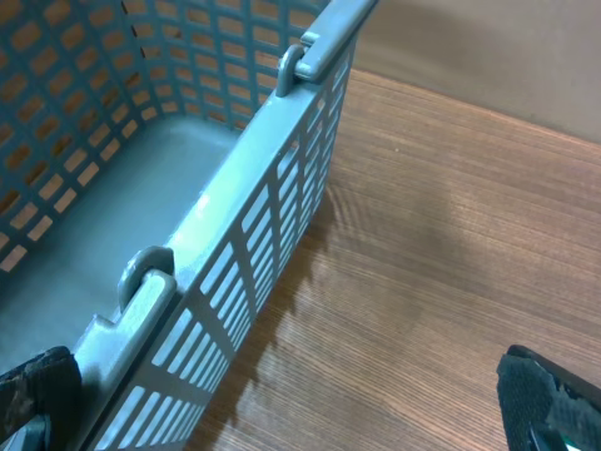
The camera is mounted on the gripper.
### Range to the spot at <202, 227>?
13.5cm

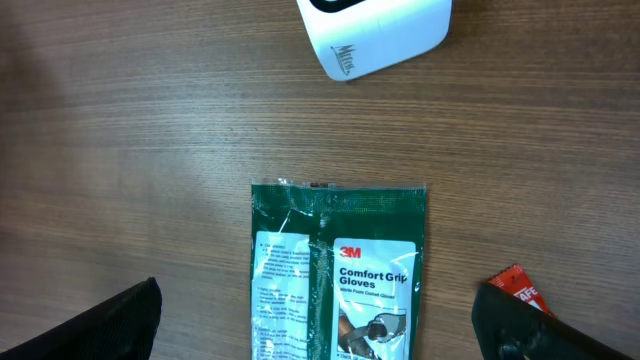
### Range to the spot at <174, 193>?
30.0cm

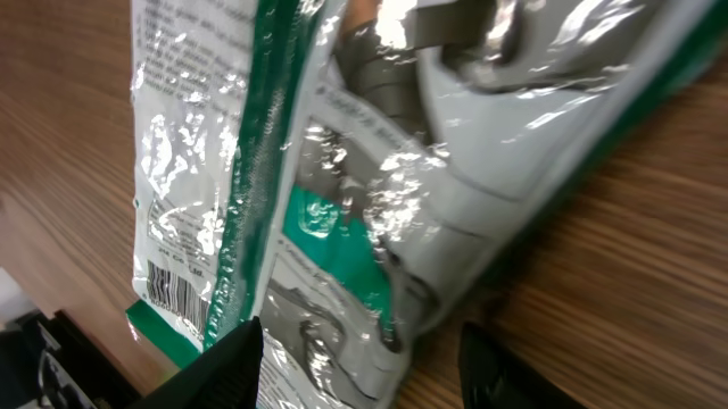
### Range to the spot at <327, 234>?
9.4cm

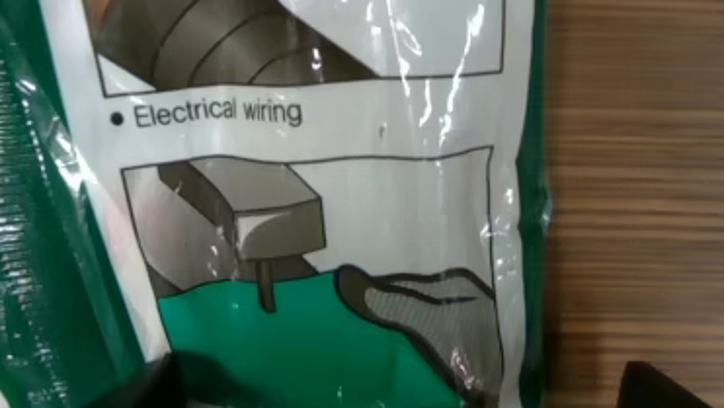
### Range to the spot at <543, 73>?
8.2cm

